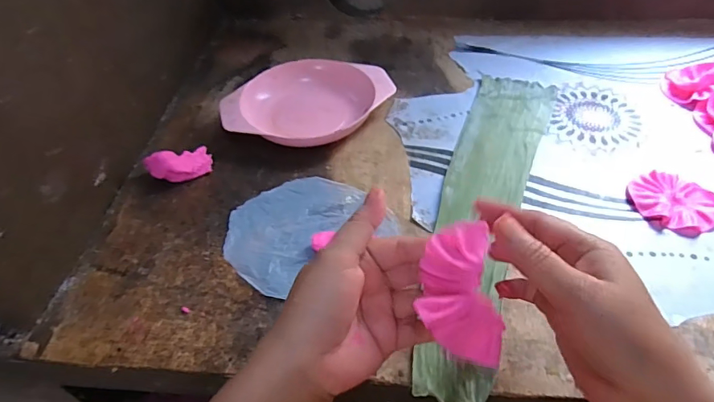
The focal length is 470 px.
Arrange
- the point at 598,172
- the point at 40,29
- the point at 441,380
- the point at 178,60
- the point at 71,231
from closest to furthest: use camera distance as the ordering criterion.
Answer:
the point at 441,380, the point at 40,29, the point at 71,231, the point at 598,172, the point at 178,60

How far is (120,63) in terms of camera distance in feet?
1.518

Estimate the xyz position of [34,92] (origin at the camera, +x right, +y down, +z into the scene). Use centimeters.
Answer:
(-24.3, -8.2, 35.6)

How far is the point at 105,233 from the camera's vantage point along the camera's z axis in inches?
17.14

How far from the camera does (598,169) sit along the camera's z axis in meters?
0.460

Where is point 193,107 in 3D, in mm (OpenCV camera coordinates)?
(-195, -112, 563)

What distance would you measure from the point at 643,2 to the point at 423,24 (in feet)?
1.022

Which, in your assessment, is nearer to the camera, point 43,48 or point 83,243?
point 43,48

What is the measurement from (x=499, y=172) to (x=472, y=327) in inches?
9.24

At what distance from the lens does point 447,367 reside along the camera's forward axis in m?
0.331

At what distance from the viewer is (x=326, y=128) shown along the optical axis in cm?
52.2

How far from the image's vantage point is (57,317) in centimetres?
37.4

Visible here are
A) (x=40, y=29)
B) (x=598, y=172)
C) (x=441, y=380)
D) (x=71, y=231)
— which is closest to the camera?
(x=441, y=380)

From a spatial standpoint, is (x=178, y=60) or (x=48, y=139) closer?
(x=48, y=139)

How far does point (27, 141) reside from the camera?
352 mm

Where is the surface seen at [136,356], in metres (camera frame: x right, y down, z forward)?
(-0.163, 0.115, 0.347)

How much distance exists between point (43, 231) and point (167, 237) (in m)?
0.094

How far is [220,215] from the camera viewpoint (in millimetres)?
444

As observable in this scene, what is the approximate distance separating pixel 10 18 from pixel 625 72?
61.4cm

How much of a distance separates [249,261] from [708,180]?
425mm

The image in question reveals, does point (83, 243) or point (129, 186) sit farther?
point (129, 186)

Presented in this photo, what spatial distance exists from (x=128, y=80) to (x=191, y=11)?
184mm

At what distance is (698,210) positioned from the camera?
41.3 cm
